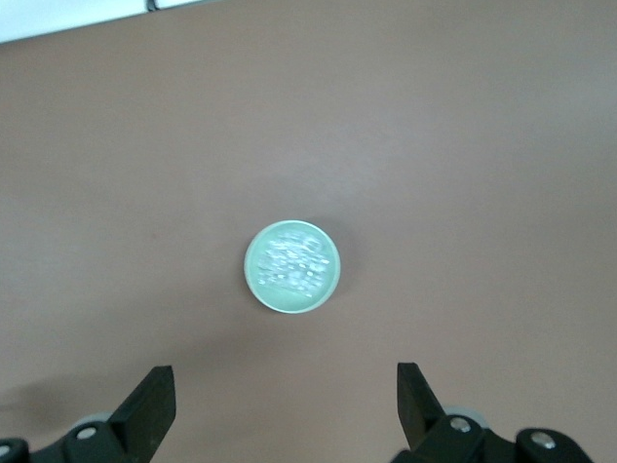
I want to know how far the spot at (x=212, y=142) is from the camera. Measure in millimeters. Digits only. 583
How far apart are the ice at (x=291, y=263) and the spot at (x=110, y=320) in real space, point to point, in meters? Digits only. 0.295
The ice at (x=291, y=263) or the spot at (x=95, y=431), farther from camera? ice at (x=291, y=263)
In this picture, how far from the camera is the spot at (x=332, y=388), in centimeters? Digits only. 60.9
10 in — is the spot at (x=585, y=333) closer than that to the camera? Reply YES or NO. NO
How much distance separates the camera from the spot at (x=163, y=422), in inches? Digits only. 5.4
